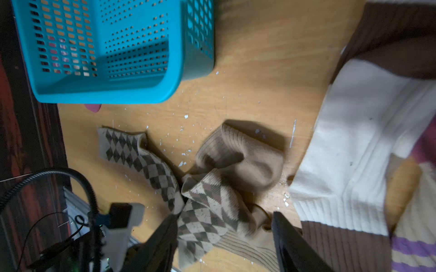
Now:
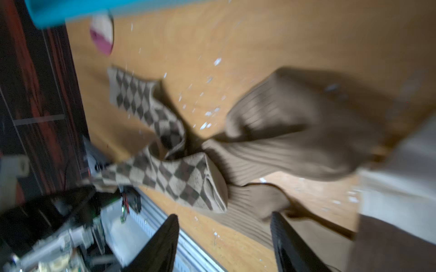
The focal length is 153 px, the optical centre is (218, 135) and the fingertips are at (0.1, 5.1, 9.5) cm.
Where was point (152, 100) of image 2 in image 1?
[140, 149]
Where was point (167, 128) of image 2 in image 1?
[155, 170]
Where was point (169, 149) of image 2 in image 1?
[157, 189]
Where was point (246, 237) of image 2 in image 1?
[232, 255]
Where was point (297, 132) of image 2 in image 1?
[239, 162]
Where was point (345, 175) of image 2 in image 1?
[272, 188]
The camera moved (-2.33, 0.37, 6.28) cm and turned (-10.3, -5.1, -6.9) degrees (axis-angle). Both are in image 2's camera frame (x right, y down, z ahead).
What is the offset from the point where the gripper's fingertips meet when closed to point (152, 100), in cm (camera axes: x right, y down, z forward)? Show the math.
Match in image 1: (140, 149)
Lens distortion: small, but non-square pixels can throw off triangulation
Depth by eye ~ 24.1 cm
Right of the camera ~ -10.4 cm
Down from the camera ~ -5.1 cm
Offset = (right, down, depth) - fingertips = (-10.4, -5.1, 24.1) - (0.1, 5.1, 9.5) = (-10.5, -10.2, 14.6) cm
Would the fingertips close on that exact spot? no
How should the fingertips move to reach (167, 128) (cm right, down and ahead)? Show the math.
Match in image 1: (155, 170)
Lens distortion: small
Corrected for the turn = (155, 170) rotated by (10.3, 5.1, 6.9) degrees = (170, 135)
Parallax in y = 135 - 128 = 7 px, too small to triangulate
Depth by eye ~ 26.0 cm
Right of the camera = (x - centre x) * depth / focal length = (167 - 218) * 26.0 / 153 = -8.7 cm
Down from the camera = (y - centre y) * depth / focal length = (128 - 135) * 26.0 / 153 = -1.2 cm
Offset = (right, down, depth) - fingertips = (-8.7, -1.2, 26.0) - (0.1, 5.1, 9.5) = (-8.8, -6.3, 16.5) cm
Would the fingertips close on that exact spot? no
